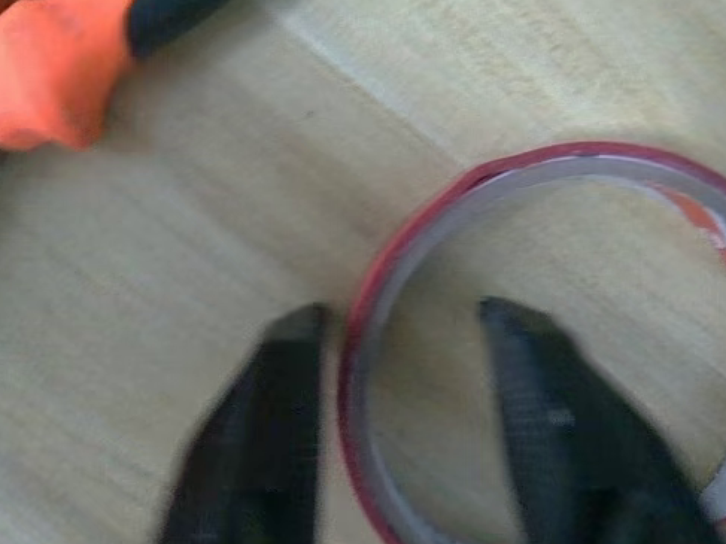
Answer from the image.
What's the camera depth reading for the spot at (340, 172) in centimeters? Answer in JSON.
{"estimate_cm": 10.9}

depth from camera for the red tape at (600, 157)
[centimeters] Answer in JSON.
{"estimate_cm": 10.8}

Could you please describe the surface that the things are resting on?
They are resting on a pale, wood-grained surface.

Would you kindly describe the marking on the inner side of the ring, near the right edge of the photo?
An orange-red patch on white

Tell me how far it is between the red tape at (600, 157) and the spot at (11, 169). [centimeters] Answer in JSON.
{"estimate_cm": 10.6}

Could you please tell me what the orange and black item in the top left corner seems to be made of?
Plastic or rubber, it seems

